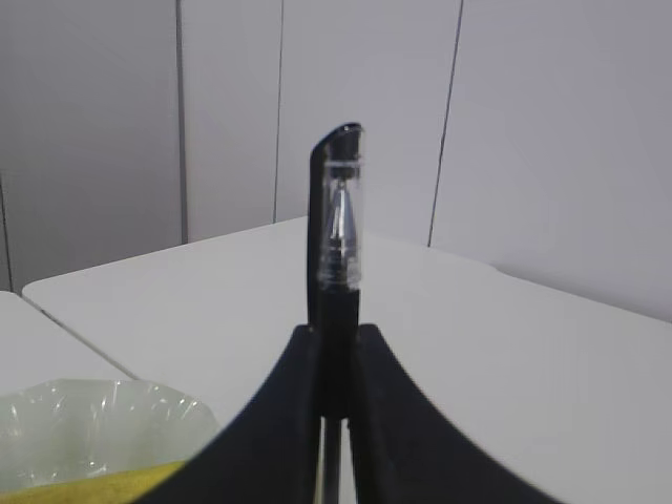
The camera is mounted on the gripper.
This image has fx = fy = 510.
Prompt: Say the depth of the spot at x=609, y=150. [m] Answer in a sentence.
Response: I'd say 0.718m.

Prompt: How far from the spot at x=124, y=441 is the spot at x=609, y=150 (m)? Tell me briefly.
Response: Best guess: 0.684m.

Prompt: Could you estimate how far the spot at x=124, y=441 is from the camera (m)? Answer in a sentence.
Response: The spot at x=124, y=441 sits about 0.387m away.

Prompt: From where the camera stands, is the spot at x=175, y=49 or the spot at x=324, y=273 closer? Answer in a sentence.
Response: The spot at x=324, y=273 is closest.

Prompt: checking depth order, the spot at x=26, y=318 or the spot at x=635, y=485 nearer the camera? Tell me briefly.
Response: Going with the spot at x=635, y=485.

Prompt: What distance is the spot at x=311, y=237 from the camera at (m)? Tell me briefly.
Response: Maybe 0.113m.

